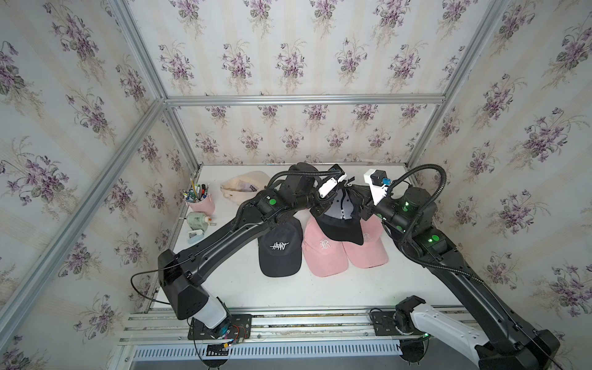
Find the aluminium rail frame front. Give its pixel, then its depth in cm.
(304, 334), 74.2 cm
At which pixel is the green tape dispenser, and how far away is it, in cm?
(197, 220), 92.5 cm
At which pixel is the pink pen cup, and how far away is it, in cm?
(197, 197), 99.1 cm
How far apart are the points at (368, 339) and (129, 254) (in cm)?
85.9
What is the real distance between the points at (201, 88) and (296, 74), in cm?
40.1
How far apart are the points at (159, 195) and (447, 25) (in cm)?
128.2
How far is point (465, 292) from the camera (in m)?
0.449
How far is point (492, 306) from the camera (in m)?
0.419
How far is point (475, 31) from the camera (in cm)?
79.9
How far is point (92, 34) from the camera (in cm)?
64.1
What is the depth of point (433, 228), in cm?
53.7
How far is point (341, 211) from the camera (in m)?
0.823
